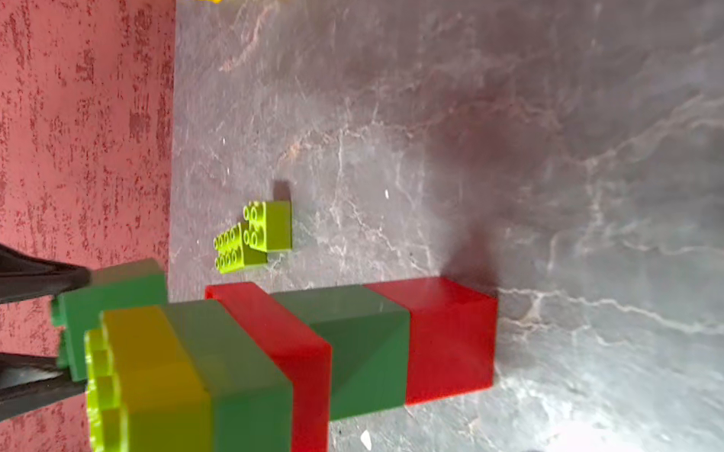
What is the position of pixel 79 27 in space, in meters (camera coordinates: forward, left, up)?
(0.634, 0.386, 0.253)

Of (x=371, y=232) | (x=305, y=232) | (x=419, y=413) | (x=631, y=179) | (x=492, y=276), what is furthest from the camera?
(x=305, y=232)

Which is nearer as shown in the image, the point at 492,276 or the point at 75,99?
the point at 492,276

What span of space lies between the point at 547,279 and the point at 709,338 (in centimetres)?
4.6

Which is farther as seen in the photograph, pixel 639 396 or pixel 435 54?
pixel 435 54

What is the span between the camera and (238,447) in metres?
0.116

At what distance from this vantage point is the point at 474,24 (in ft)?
0.662

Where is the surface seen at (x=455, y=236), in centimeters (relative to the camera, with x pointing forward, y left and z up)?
(21.6, -3.5, -0.3)

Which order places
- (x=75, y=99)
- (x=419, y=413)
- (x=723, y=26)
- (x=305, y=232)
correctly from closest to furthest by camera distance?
(x=723, y=26)
(x=419, y=413)
(x=305, y=232)
(x=75, y=99)

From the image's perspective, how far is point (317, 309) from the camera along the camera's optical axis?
17.5 centimetres

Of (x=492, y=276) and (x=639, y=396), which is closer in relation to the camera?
(x=639, y=396)

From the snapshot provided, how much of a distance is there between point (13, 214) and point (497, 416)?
0.703 metres

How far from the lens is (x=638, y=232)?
157 millimetres

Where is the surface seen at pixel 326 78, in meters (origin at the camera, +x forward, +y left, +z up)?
(0.297, 0.023, 0.081)

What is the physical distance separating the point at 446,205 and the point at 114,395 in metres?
0.146

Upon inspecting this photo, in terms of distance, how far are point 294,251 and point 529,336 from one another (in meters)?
0.187

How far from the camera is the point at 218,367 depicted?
125 mm

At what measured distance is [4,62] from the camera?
0.596m

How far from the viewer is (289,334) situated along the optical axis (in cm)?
15.1

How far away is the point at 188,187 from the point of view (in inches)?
23.31

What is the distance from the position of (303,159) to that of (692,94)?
22.0cm

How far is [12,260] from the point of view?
18.8 centimetres

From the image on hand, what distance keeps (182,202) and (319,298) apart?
49.5 centimetres
